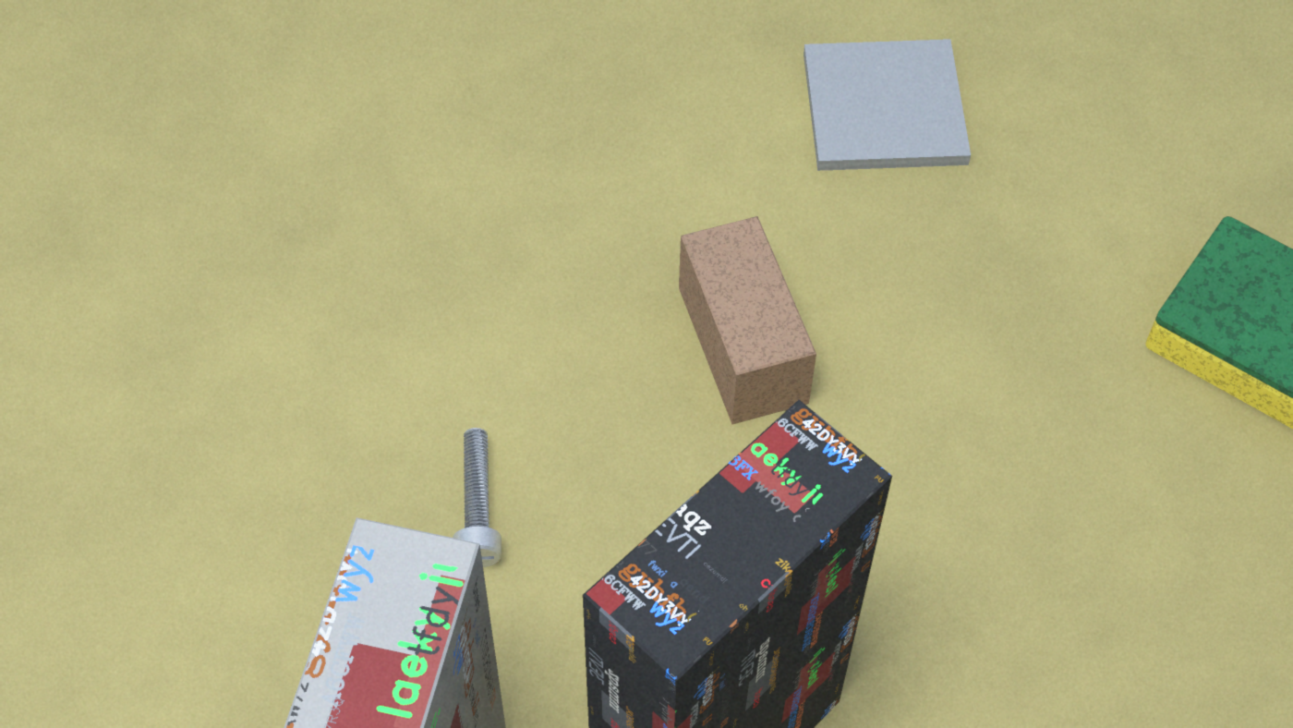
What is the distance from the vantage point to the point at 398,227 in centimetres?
86.5

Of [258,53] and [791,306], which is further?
[258,53]

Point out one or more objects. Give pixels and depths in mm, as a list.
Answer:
- box (745, 320): 793 mm

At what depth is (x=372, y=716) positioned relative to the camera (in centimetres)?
56.4

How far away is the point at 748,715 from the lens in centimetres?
65.3

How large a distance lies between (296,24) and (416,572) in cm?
41.6

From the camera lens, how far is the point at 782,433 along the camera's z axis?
0.604 metres

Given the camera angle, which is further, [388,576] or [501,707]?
[501,707]

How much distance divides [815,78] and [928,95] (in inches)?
2.05

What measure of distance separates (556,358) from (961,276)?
0.588ft

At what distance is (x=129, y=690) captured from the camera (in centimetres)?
75.0

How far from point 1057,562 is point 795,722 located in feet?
0.452

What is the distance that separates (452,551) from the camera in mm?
592

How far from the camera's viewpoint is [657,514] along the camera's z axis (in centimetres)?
79.2

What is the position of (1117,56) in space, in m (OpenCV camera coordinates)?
(0.219, -0.143, 0.920)

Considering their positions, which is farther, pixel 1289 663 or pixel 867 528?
pixel 1289 663

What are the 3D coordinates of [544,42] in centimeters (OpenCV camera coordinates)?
(-4.8, -15.0, 92.2)

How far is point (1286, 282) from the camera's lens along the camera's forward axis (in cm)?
82.2
